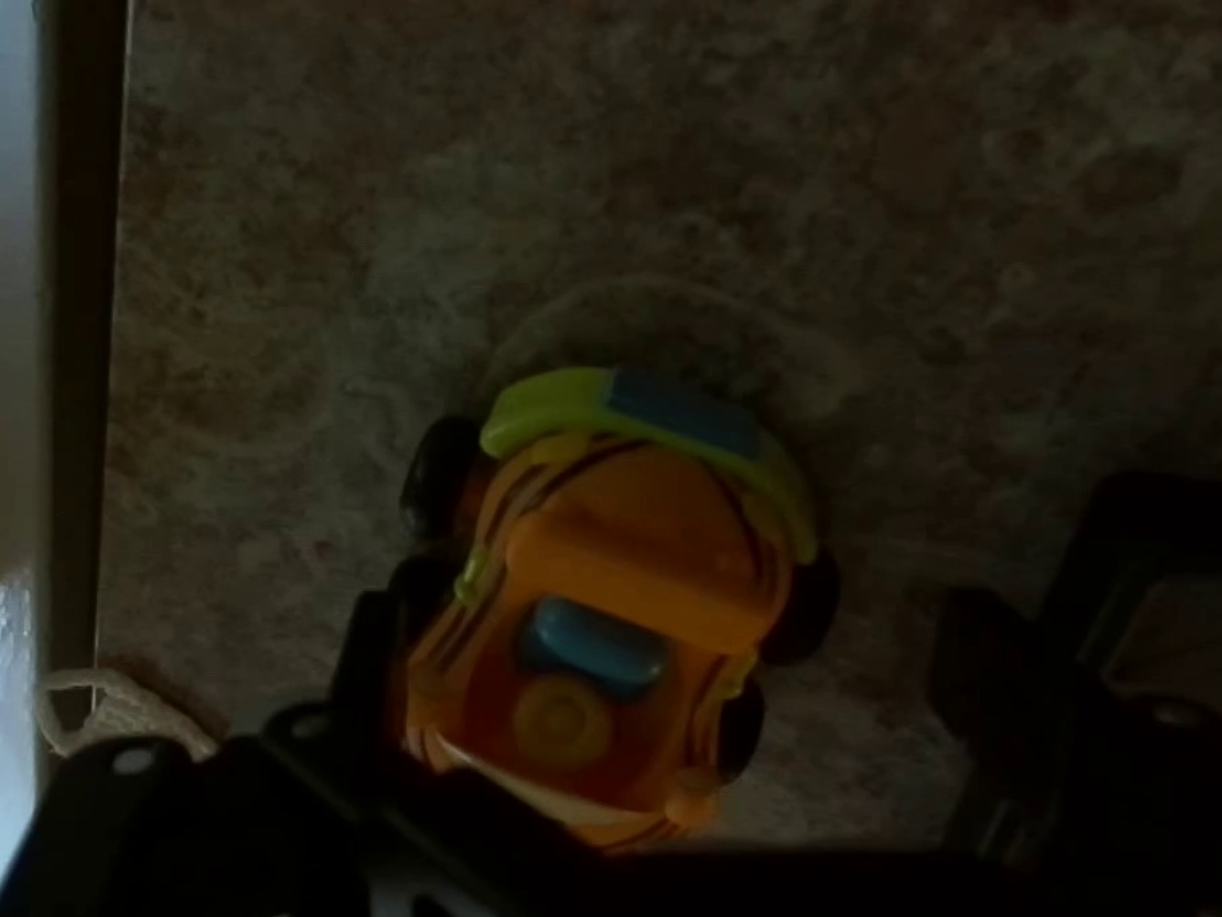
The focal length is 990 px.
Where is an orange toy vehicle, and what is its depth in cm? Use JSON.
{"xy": [625, 576], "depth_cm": 17.6}
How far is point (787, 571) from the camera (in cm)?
19.2
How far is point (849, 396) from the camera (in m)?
0.211
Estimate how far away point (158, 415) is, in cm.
25.6
